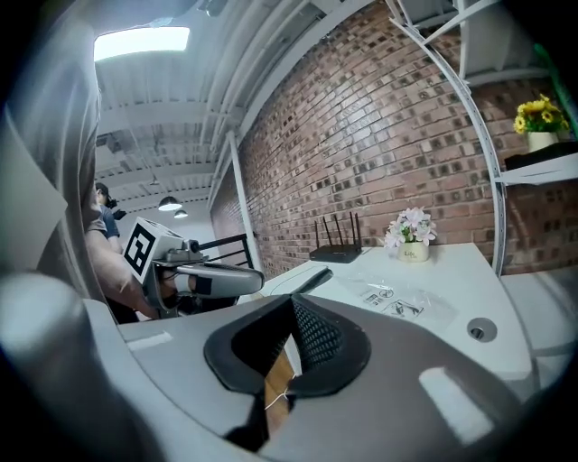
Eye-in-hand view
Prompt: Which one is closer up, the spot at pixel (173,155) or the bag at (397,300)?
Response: The bag at (397,300).

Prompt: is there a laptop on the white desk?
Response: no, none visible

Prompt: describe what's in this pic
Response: A wrist or handheld gripper camera view of a white desk against a brick wall, with a black router with antennas, a pot of pale flowers and a clear plastic bag on it, plus a person at left near a device with a black-and-white marker.

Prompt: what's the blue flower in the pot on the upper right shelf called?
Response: The flowers on that shelf are yellow, not blue.

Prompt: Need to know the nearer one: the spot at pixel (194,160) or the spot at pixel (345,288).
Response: The spot at pixel (345,288).

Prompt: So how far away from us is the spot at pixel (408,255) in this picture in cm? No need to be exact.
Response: 42 centimeters.

